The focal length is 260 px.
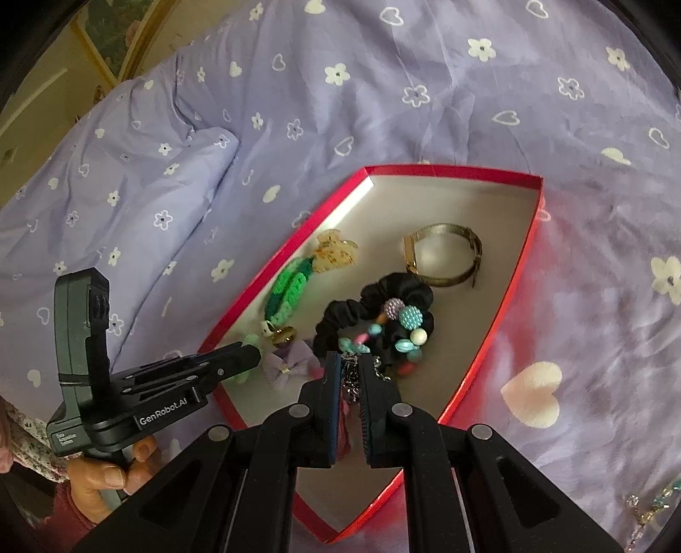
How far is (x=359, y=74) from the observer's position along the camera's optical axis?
1.036 ft

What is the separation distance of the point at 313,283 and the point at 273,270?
49 mm

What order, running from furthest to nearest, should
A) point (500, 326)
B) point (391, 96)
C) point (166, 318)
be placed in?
1. point (166, 318)
2. point (391, 96)
3. point (500, 326)

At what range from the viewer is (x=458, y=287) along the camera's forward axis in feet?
0.554

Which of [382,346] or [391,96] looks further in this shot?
[391,96]

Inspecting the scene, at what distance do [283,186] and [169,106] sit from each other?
1.915 ft

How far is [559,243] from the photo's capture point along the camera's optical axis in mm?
144

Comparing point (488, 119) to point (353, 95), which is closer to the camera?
point (488, 119)

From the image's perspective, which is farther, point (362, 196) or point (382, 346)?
point (362, 196)

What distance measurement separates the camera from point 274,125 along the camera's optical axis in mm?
449

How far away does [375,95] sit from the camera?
12.72 inches

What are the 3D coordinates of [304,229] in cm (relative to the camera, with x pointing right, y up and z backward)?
(-4.5, 6.7, -27.1)

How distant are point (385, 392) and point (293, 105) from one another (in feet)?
1.662

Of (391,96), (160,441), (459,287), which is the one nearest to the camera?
(459,287)

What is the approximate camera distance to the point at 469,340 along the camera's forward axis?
5.63 inches

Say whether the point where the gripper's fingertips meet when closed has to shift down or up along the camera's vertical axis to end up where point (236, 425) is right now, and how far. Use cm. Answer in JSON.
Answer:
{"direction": "down", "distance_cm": 6.0}

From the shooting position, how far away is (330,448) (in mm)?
68

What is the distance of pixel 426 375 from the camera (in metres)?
0.144

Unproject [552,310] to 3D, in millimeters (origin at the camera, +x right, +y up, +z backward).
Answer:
(126, -11, -124)

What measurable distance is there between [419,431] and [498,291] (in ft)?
0.400

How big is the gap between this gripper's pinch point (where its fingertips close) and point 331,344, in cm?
4.6

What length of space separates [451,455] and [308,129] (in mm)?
497

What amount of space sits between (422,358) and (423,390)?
2.1 cm

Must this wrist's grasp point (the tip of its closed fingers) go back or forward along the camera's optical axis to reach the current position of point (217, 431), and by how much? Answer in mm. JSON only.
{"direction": "back", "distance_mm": 63}

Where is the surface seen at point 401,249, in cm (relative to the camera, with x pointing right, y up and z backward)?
(4.7, 3.6, -21.8)

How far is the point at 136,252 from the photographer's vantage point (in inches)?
16.34

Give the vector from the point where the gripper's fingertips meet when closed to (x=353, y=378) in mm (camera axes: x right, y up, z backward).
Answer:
(3, -9, -3)
